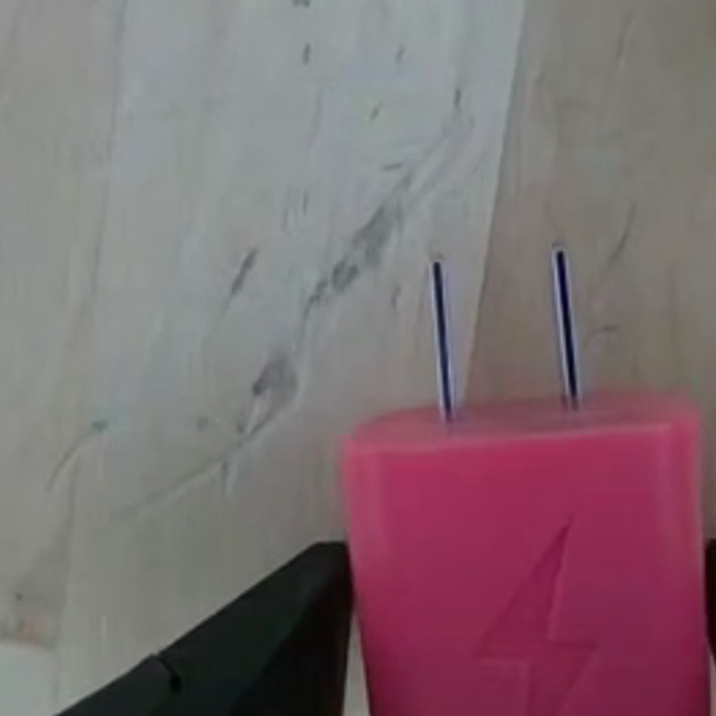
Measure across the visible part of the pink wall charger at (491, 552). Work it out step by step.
Actual size ≈ 3.5 cm
Endpoints: (352, 559), (704, 543)
Size in pixels = √((704 − 352)² + (559 − 543)²) = 352 px
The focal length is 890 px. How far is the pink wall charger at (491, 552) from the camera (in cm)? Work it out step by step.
Depth = focal length × actual size / size in pixels = 890 × 3.5 / 352 = 8.8 cm
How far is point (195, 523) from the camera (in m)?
0.11
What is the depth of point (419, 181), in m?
0.10
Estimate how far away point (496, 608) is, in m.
0.09
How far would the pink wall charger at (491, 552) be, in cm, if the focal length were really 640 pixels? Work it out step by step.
Depth = focal length × actual size / size in pixels = 640 × 3.5 / 352 = 6.4 cm
